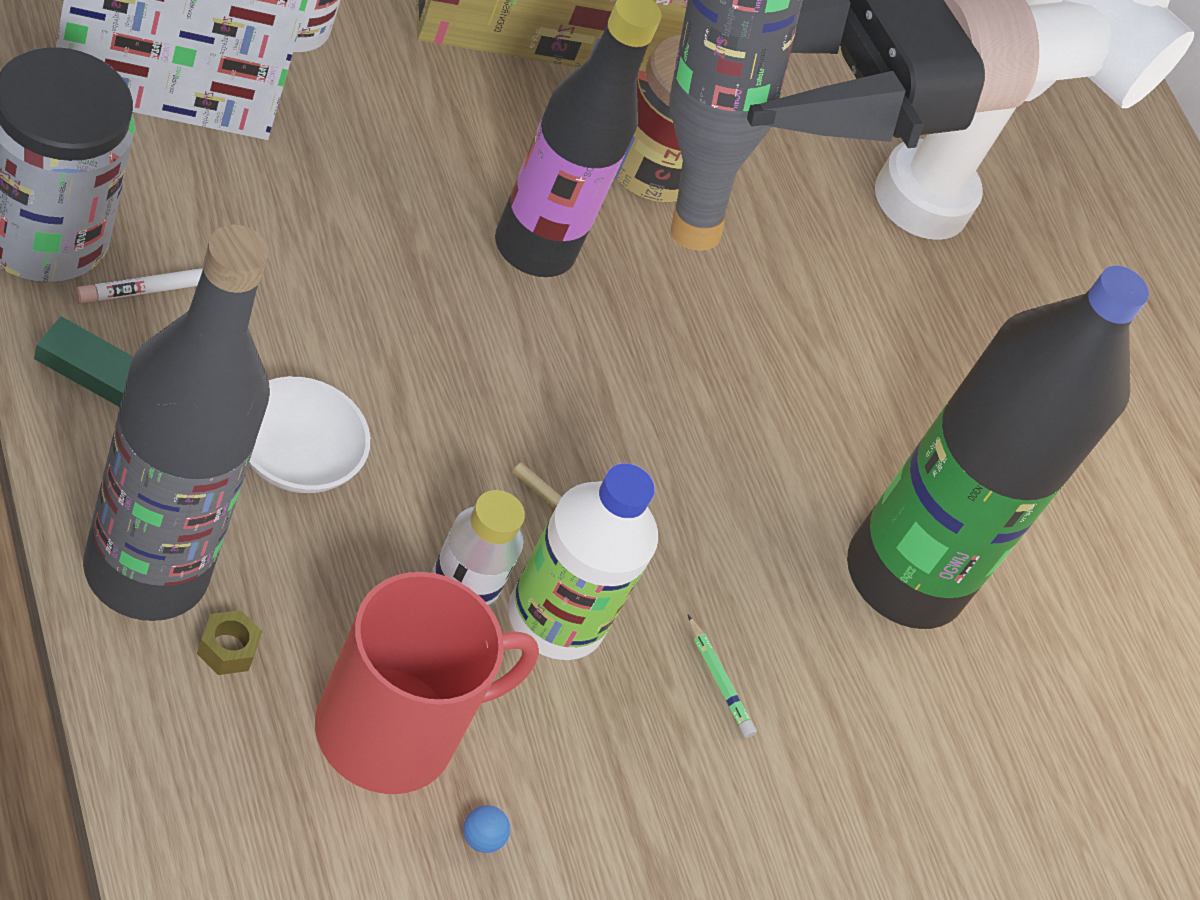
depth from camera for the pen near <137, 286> 1.52 meters
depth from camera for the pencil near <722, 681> 1.48 meters
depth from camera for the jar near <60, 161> 1.42 meters
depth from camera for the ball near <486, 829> 1.35 meters
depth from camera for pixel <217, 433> 1.25 meters
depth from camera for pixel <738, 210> 1.74 meters
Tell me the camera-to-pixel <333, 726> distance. 1.35 meters
